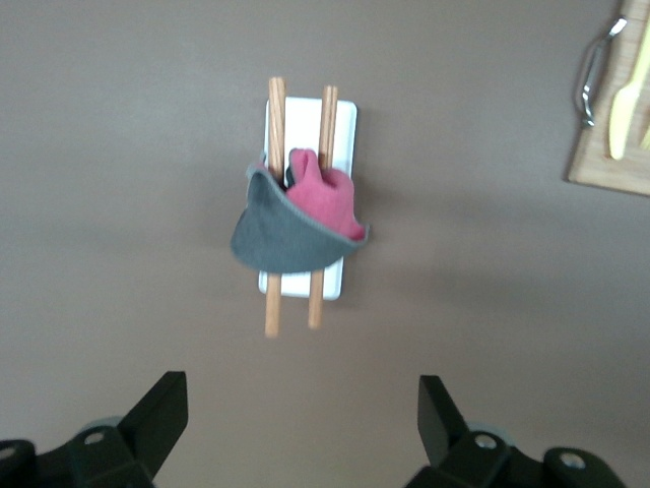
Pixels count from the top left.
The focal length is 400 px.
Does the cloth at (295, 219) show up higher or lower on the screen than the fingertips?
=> higher
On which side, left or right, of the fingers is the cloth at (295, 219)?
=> left
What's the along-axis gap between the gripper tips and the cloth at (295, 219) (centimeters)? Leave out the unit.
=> 17.5
